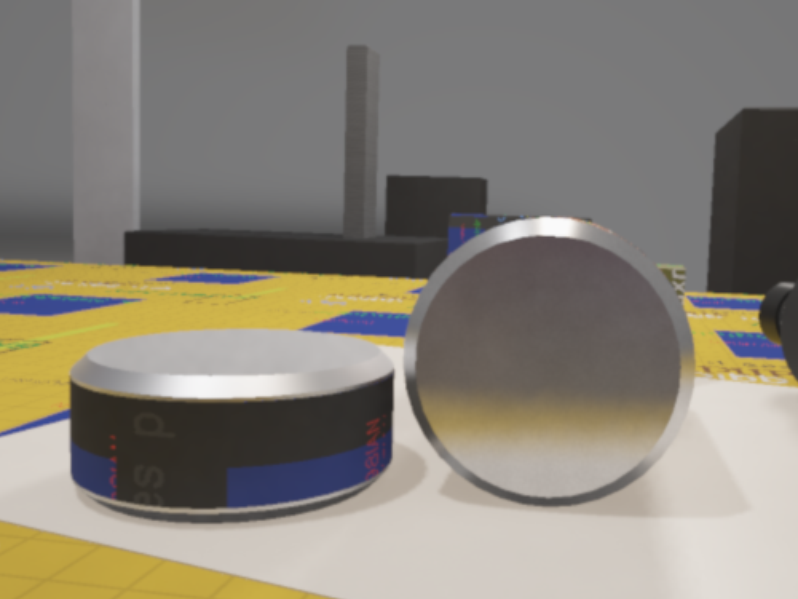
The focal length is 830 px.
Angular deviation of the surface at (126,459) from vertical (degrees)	0
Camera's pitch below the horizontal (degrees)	6
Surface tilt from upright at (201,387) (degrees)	45
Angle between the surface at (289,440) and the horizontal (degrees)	90
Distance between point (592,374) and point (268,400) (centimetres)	7.8
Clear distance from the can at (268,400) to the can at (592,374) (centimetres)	0.6
